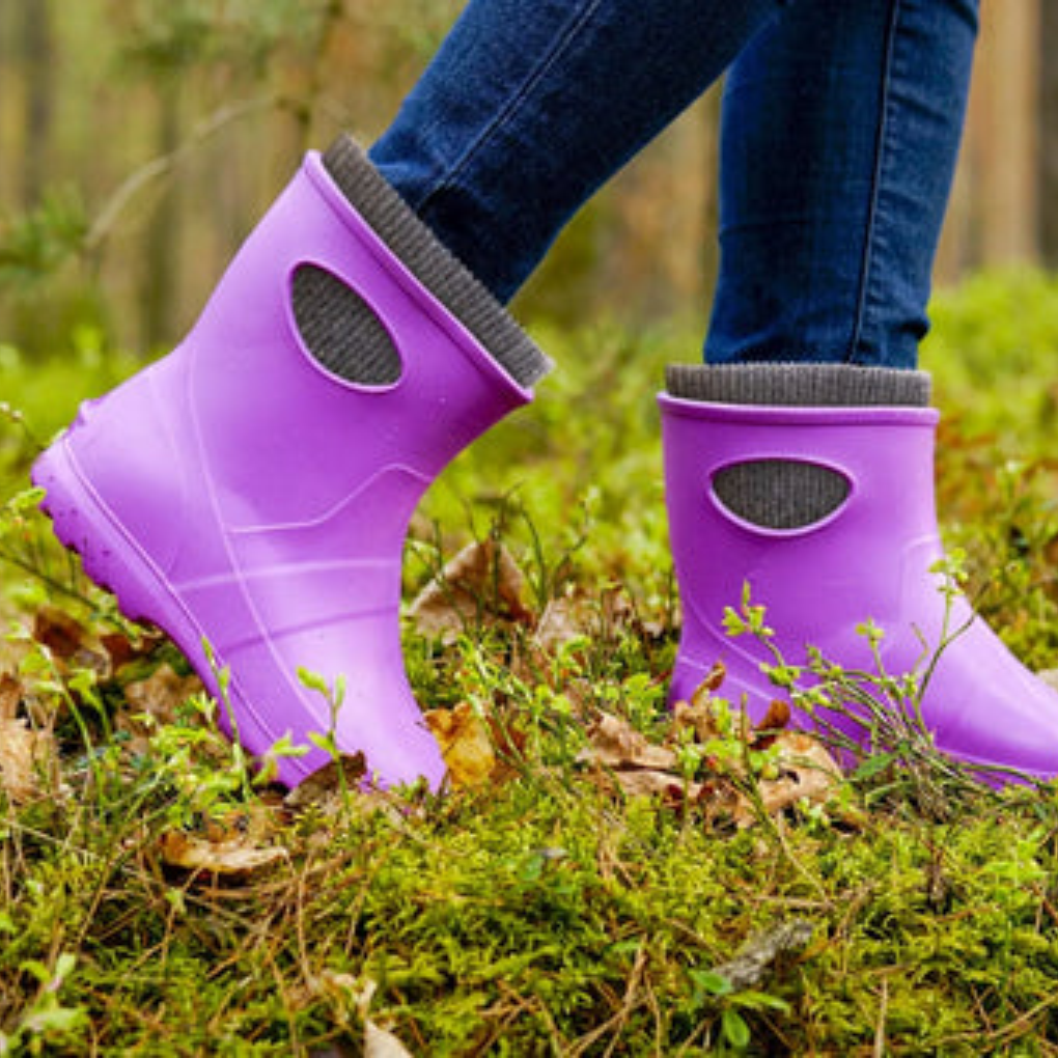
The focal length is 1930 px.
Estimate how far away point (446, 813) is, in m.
0.854
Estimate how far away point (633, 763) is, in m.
0.900
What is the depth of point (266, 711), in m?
0.905
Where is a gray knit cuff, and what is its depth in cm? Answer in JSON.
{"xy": [801, 384], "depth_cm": 95.3}
